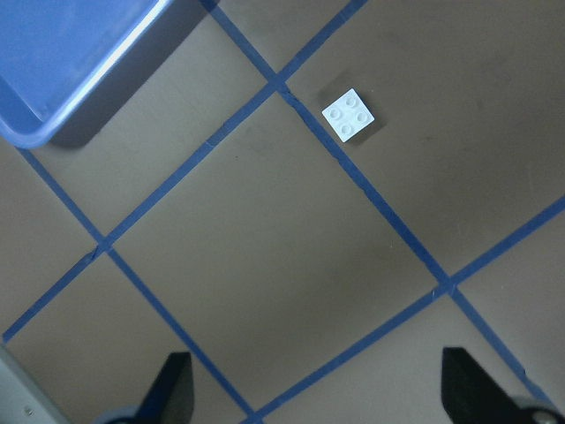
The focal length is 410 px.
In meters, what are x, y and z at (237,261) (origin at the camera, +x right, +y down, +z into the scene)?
(-0.046, 0.048, 0.399)

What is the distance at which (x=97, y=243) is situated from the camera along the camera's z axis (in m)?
0.42

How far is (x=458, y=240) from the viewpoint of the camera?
360 millimetres

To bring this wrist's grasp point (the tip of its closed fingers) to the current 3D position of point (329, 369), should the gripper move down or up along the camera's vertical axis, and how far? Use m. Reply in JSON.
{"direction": "down", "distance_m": 0.097}

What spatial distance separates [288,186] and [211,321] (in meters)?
0.16

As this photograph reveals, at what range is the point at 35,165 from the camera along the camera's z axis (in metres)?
0.42

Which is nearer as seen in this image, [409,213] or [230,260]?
[409,213]

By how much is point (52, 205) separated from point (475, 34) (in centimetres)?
42.5

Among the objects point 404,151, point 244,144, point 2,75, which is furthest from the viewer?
point 2,75

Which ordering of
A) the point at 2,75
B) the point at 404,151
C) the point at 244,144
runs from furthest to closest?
the point at 2,75 > the point at 244,144 > the point at 404,151

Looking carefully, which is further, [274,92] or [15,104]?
[15,104]

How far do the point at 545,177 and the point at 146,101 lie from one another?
0.36 meters

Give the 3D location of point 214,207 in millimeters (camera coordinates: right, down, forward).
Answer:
(-66, -5, 393)

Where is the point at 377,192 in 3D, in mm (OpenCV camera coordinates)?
(83, -18, 365)

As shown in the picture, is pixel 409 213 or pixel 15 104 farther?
pixel 15 104

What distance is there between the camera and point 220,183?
15.26 inches

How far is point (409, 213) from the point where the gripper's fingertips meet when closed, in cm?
23.3

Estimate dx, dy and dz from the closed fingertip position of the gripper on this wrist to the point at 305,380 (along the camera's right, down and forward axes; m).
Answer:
(0.010, 0.110, 0.249)

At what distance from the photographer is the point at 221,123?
377 millimetres

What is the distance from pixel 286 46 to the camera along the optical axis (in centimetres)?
35.5

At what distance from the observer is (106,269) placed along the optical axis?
0.42 meters

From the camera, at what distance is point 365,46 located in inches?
13.56

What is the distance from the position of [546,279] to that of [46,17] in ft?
1.69

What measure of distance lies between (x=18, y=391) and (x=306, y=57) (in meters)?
0.48

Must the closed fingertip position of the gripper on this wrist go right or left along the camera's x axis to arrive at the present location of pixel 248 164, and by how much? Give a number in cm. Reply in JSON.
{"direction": "left", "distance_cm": 4.5}

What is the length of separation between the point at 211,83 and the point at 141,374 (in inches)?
12.24

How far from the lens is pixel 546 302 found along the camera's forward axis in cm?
35.7
